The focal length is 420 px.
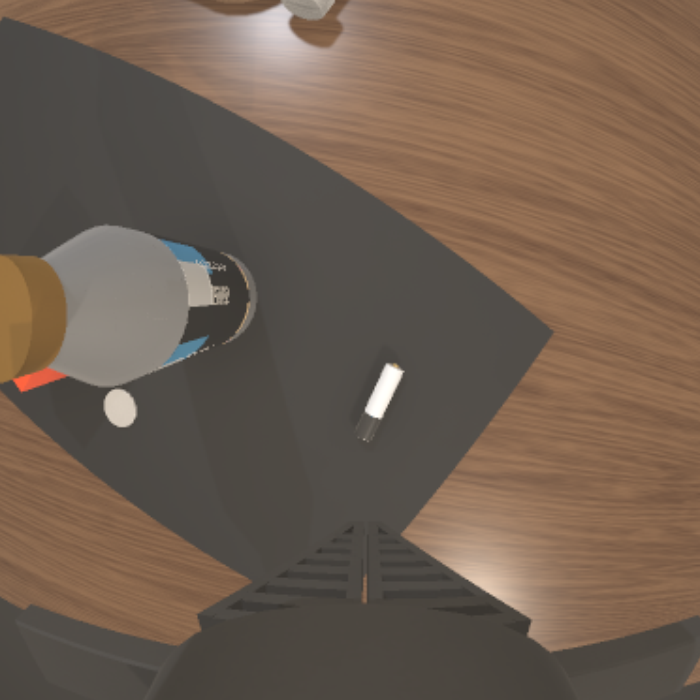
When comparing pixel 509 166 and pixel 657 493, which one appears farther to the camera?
pixel 657 493

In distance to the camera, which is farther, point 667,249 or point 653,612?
point 653,612

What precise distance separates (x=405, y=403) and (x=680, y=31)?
369mm

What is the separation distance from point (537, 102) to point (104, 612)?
1.641 feet

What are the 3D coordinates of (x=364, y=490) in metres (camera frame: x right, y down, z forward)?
(0.008, 0.085, 0.245)

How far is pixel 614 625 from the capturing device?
0.849 ft

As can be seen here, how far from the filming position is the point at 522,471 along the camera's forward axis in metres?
0.241

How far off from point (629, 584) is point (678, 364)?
185 mm

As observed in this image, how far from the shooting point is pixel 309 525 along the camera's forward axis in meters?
0.250

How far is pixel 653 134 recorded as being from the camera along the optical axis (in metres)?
0.208

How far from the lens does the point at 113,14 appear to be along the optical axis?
0.682 ft

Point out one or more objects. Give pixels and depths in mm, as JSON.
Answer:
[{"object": "bottle", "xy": [102, 307], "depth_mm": 100}, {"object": "coin", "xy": [119, 407], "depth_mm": 241}, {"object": "battery", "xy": [379, 401], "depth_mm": 227}]

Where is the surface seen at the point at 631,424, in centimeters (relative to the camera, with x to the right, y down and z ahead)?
(18.8, 4.7, 23.5)

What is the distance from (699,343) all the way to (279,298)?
284 millimetres

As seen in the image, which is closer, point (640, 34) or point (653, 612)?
point (640, 34)

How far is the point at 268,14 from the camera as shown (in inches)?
8.20

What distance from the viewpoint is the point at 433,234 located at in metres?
0.225

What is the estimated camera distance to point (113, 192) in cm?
22.6
